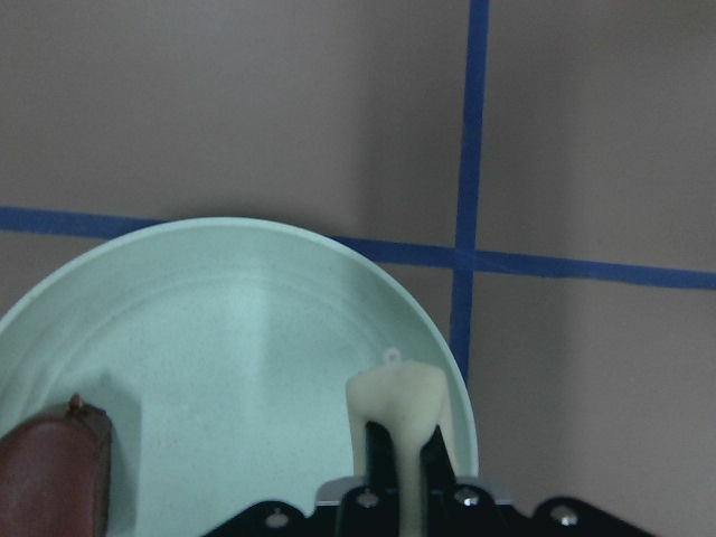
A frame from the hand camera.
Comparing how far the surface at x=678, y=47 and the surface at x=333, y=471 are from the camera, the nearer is the surface at x=333, y=471.
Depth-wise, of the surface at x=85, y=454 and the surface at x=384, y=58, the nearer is the surface at x=85, y=454.
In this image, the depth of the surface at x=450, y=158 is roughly 0.255 meters.
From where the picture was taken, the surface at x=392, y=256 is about 0.248 meters away.
